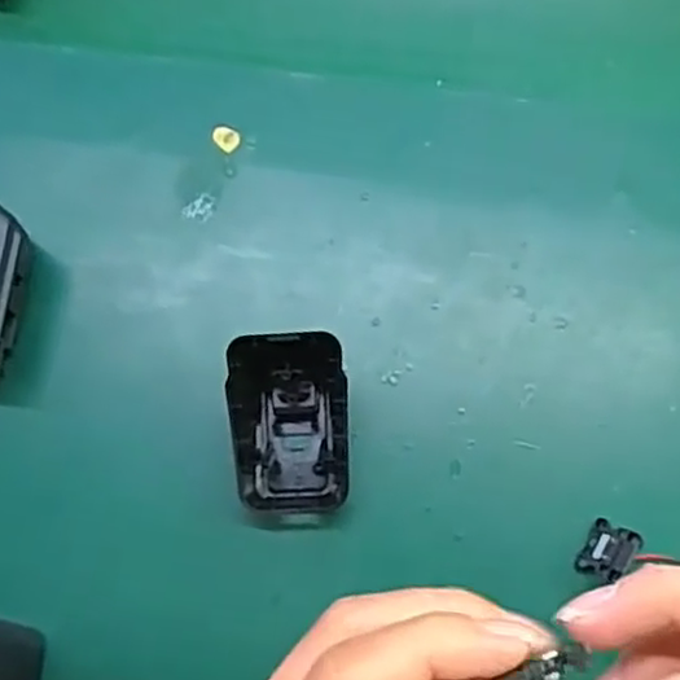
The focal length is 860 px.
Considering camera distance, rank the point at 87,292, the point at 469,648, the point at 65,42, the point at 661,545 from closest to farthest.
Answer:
the point at 469,648 → the point at 661,545 → the point at 87,292 → the point at 65,42

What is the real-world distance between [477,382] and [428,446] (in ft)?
0.109

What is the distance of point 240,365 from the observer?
1.067ft

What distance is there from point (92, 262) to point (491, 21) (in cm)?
21.9

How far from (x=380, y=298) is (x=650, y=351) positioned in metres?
0.115

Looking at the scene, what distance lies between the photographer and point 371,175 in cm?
38.5

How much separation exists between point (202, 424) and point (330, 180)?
0.122 metres

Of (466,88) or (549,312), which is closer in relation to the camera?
(549,312)

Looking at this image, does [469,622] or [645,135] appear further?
[645,135]

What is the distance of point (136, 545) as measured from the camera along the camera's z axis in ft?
1.161

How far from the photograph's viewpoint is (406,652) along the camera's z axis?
195 mm

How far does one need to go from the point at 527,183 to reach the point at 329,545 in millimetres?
179

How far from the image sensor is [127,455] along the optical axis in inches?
14.25

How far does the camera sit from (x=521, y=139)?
385 mm

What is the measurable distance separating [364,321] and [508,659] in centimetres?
18.8

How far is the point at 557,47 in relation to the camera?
400mm

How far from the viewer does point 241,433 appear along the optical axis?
0.330 meters

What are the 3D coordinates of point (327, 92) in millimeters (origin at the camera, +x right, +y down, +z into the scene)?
(-6, -115, 399)

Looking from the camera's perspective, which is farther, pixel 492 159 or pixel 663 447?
pixel 492 159

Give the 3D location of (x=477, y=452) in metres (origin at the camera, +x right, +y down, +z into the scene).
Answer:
(0.056, 0.046, 0.346)

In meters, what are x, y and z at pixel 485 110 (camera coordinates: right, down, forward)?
(0.067, -0.106, 0.393)

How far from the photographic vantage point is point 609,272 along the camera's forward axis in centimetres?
36.2

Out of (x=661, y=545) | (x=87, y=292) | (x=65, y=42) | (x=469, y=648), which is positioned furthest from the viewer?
(x=65, y=42)
